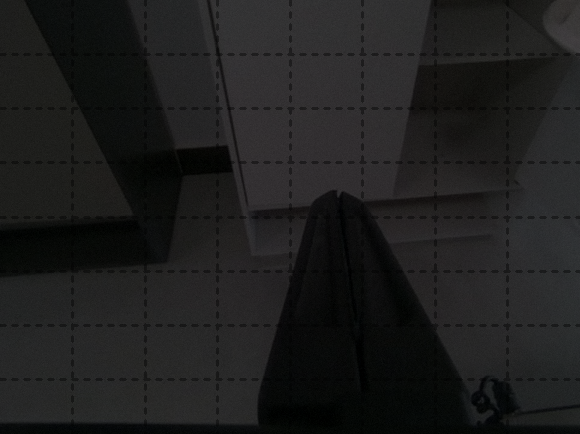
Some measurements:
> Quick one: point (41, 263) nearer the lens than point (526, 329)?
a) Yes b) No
b
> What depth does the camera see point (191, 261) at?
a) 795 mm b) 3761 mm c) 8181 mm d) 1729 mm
a
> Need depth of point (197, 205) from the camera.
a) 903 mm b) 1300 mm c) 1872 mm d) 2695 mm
a
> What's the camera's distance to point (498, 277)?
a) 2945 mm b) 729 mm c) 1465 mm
b
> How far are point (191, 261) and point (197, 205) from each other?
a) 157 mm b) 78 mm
a
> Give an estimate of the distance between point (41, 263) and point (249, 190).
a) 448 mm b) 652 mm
a
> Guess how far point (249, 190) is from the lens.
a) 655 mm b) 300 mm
a
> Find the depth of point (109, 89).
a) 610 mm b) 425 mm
a
